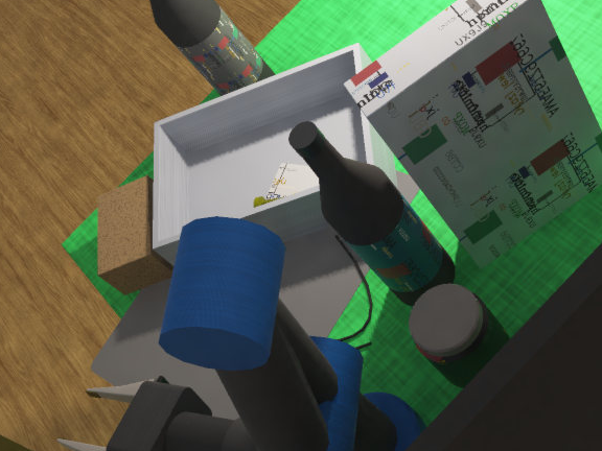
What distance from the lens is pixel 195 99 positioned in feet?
8.705

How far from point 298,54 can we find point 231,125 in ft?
0.466

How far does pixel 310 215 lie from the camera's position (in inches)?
52.38

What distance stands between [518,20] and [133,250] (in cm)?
62.2

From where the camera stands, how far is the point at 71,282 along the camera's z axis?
2.549m

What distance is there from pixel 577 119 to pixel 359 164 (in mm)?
228

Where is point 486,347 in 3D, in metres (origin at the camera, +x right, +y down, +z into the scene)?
(0.185, 0.121, 1.103)

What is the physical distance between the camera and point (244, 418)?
3.069ft

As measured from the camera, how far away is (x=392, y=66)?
1.008 metres

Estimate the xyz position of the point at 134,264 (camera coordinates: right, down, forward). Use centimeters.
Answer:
(-20.9, 4.9, 140.1)

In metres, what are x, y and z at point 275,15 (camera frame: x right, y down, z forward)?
(-0.061, -0.506, 2.668)

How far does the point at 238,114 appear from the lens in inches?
57.65

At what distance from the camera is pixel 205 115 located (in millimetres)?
1462

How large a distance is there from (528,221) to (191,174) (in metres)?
0.503

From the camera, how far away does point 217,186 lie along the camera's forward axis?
147.1cm

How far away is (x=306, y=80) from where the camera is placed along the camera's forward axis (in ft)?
4.650

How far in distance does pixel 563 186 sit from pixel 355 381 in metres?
0.328
